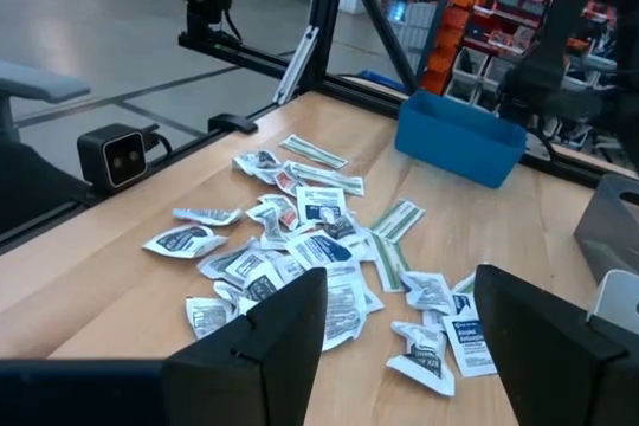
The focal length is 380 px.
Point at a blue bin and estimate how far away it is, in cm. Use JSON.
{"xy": [453, 136], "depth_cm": 53.8}
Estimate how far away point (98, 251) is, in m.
0.293
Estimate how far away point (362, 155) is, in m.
0.543
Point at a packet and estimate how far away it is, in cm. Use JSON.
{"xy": [423, 365], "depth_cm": 27.6}
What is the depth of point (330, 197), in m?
0.417
